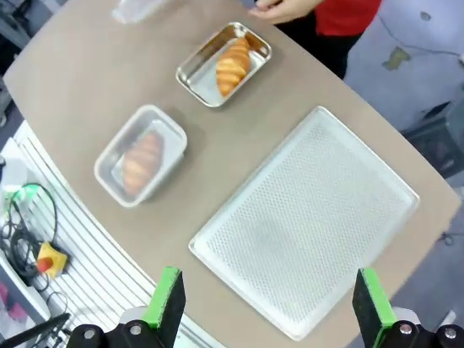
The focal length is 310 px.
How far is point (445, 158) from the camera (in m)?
1.31
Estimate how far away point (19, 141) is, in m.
0.75
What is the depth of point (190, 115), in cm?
63.0
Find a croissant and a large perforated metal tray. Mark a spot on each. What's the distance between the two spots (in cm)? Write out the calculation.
Croissant: pixel (232, 62), depth ≈ 59.3 cm
Large perforated metal tray: pixel (304, 218), depth ≈ 61.6 cm
Offset across the image ≈ 35.3 cm
Depth offset = 61.6 − 59.3 = 2.3 cm
Distance = √(offset across the image² + depth offset²) = √(35.3² + 2.3²) = 35.4 cm
